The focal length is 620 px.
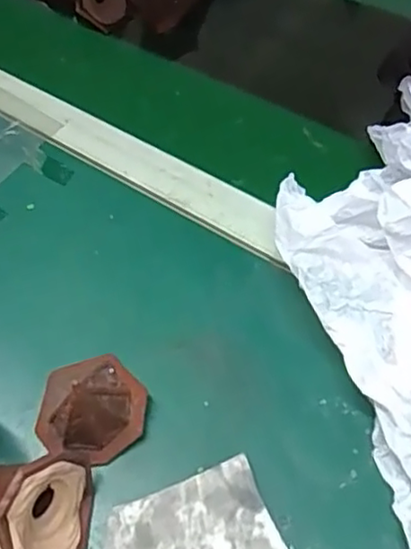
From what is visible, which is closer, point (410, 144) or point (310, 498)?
point (310, 498)

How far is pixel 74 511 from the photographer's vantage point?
1.245 ft

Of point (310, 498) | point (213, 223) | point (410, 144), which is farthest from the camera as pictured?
point (213, 223)

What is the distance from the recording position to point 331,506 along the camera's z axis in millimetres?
395

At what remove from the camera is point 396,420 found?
0.386 meters

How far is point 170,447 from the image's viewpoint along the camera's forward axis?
0.410m

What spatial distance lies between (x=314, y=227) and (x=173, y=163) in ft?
0.503

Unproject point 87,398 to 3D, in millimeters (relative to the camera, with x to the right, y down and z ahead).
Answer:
(-67, 65, 366)

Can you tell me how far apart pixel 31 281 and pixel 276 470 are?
20.8cm

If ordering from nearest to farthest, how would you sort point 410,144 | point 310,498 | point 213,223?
point 310,498 → point 410,144 → point 213,223

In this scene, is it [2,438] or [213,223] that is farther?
[213,223]

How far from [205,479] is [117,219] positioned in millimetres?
197

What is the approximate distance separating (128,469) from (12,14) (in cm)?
61.8

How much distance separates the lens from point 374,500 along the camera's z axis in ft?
1.294

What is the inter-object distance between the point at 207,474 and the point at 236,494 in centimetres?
1.9

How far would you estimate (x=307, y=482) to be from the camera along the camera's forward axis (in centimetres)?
40.1

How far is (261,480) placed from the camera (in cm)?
40.0

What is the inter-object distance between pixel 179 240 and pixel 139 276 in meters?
0.042

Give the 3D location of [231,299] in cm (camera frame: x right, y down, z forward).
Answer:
(1.7, 1.4, 45.5)

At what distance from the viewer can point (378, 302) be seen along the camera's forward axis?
0.409 metres

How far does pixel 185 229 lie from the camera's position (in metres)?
0.484

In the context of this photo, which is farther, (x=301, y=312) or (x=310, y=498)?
(x=301, y=312)

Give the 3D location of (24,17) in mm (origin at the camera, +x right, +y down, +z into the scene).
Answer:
(-245, -344, 768)
